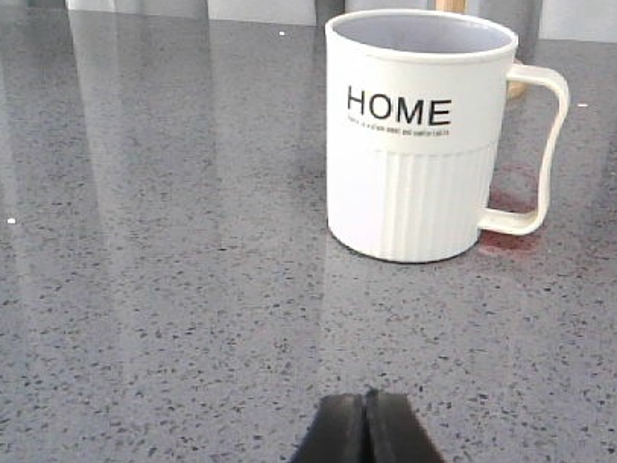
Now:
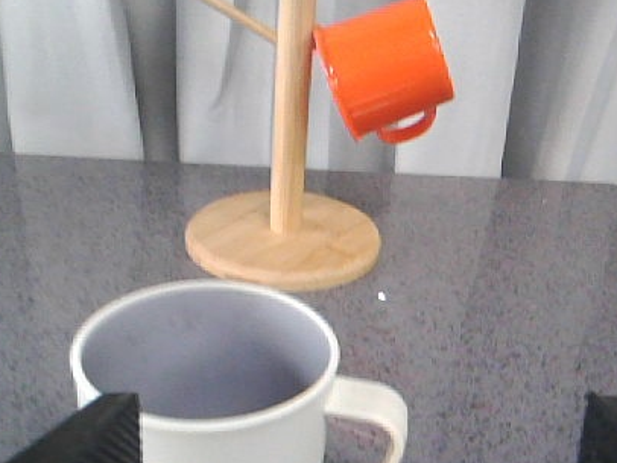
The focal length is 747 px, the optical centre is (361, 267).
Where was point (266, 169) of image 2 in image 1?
hidden
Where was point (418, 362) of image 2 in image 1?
[564, 147]
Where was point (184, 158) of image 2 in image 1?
hidden
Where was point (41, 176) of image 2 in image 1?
[235, 33]
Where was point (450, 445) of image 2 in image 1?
[593, 191]
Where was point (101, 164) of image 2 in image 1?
[281, 27]
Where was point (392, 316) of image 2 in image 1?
[540, 121]
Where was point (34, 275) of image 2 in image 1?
[242, 87]
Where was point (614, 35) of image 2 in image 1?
out of view
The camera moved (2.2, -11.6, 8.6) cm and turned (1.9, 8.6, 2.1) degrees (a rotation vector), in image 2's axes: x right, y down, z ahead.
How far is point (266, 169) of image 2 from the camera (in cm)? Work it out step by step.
Same point in image 1: hidden, so can't triangulate
Depth ≈ 63.5 cm
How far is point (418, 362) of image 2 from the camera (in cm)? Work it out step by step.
Same point in image 1: (564, 147)
Lens distortion: small
Corrected for the turn = (564, 147) rotated by (-1.9, -8.6, -2.1) degrees = (443, 170)
Parallax in y = 170 - 362 = -192 px
Pixels from centre = 170 - 267 = -97 px
Depth = (focal length · move down - pixels from centre · move ahead) / parallax = (747 · (-11.6) - (-97) · 8.6) / (-192) = (-8665.2 - (-834.2)) / (-192) = -7831 / (-192) = 40.8 cm
